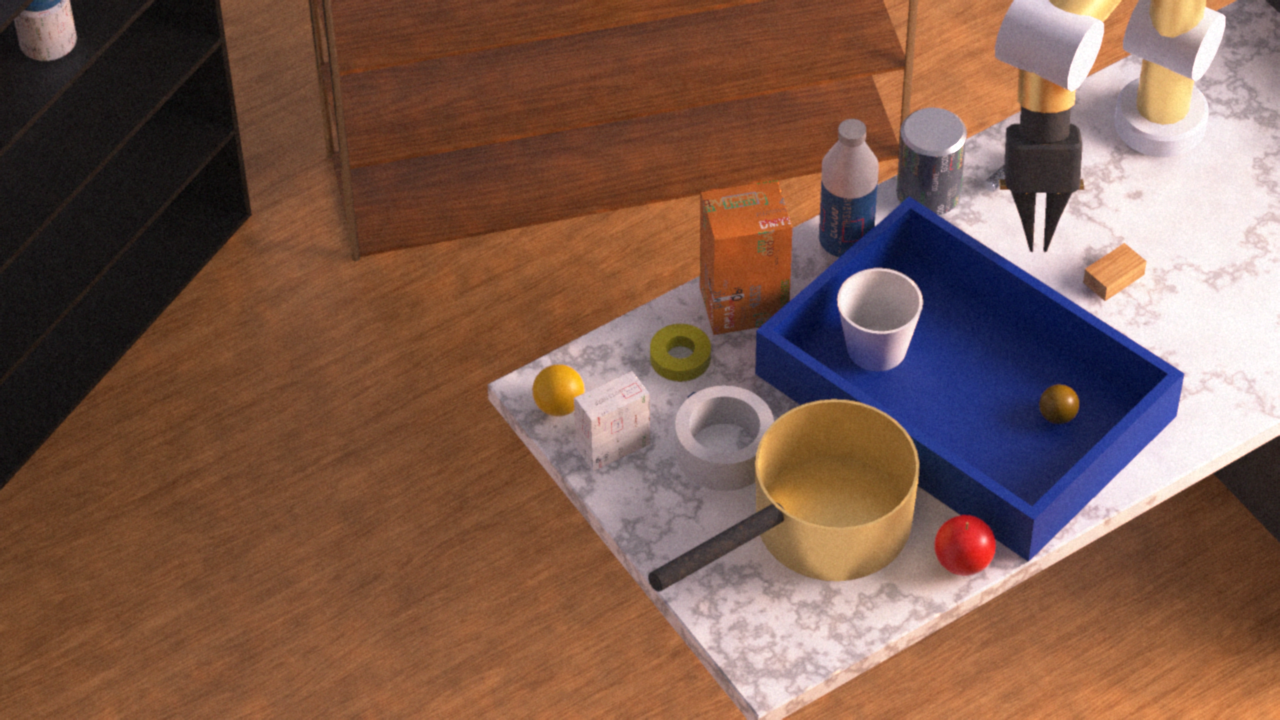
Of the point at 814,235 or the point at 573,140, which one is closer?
the point at 814,235

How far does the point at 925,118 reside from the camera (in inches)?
151.85

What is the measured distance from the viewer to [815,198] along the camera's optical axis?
5.092 meters

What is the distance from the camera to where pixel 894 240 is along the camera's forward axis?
3834 mm

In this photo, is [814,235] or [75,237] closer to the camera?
[814,235]

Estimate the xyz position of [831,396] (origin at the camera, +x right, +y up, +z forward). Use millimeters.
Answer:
(205, -39, 3684)

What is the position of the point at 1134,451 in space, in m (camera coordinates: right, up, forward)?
(0.530, -0.098, 3.680)

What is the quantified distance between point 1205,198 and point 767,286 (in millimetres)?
543

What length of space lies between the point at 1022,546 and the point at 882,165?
1611 millimetres

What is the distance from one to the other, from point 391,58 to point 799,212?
0.698 metres

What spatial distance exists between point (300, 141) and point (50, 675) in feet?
3.275

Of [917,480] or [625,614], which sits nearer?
[917,480]

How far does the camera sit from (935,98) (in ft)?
17.115

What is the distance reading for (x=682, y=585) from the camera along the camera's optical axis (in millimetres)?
3593

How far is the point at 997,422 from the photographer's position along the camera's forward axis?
372.1 cm

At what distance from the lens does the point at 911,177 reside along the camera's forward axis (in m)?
3.867

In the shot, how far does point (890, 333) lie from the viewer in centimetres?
369.6
